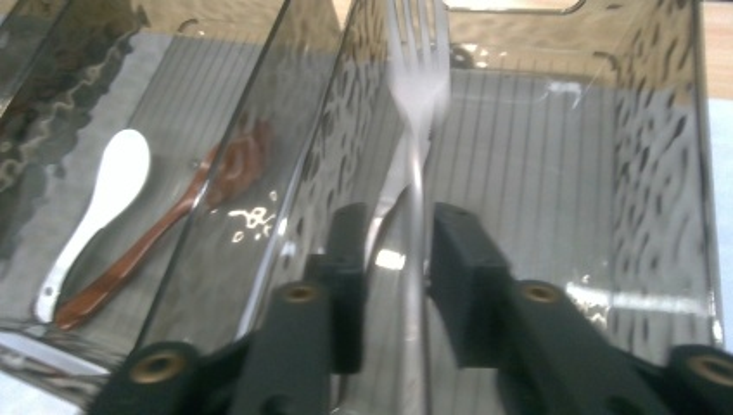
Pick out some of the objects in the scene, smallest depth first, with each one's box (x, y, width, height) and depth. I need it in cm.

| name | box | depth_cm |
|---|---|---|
| brown wooden spoon | [54, 121, 217, 209] | 19.3 |
| white plastic spoon | [35, 130, 115, 193] | 25.3 |

